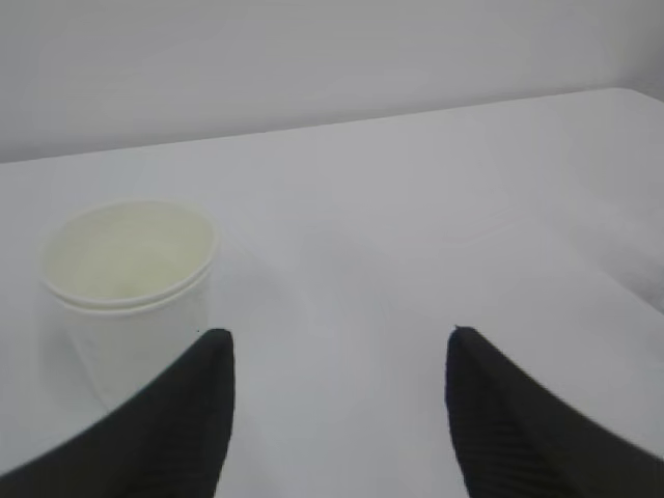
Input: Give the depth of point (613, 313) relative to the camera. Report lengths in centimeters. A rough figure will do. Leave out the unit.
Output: 34
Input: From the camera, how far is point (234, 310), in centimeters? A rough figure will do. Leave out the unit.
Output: 30
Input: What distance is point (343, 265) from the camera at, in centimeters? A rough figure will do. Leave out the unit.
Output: 35
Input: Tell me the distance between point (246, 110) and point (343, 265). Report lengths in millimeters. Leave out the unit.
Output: 251
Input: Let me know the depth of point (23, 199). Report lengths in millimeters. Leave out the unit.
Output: 381
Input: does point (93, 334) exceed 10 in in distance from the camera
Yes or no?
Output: no
